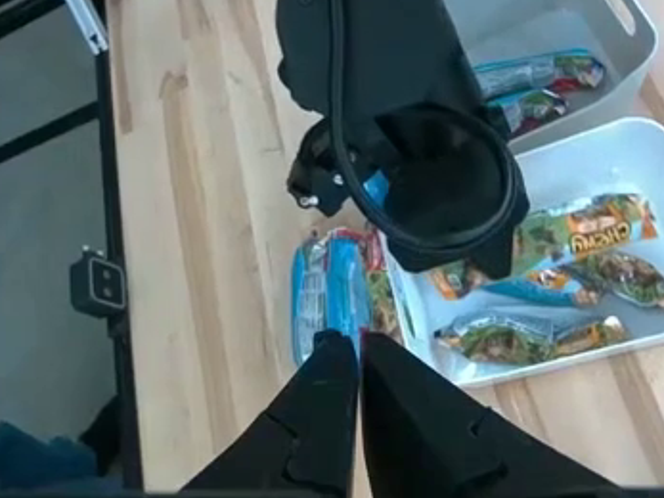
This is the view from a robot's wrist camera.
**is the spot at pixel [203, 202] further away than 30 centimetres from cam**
Yes.

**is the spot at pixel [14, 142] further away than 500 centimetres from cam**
No.

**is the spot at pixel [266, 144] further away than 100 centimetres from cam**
No.

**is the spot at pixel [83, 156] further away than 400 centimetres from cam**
No.

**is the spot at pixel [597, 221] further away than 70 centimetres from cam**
No.

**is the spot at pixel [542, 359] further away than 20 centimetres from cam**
Yes.

